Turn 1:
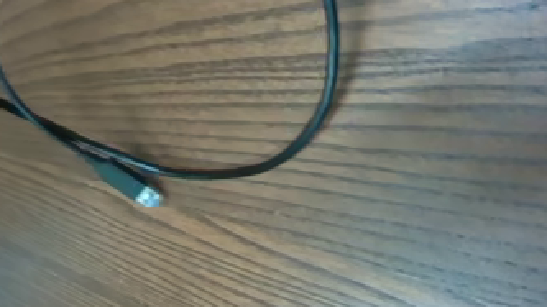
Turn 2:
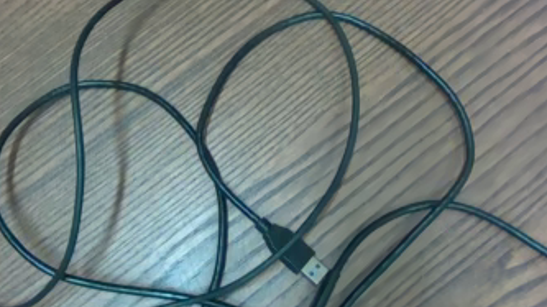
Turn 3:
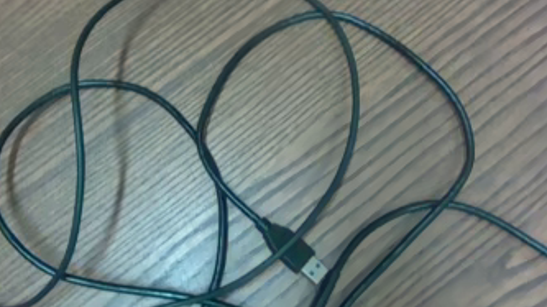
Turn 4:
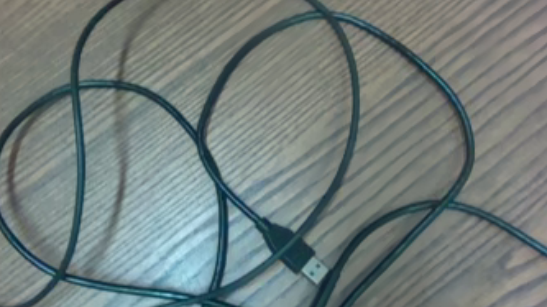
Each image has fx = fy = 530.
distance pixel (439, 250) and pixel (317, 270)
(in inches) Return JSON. {"value_in": 2.7}
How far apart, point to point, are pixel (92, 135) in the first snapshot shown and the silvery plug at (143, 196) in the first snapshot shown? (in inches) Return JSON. {"value_in": 2.1}
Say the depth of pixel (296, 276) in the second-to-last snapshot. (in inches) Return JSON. {"value_in": 12.1}
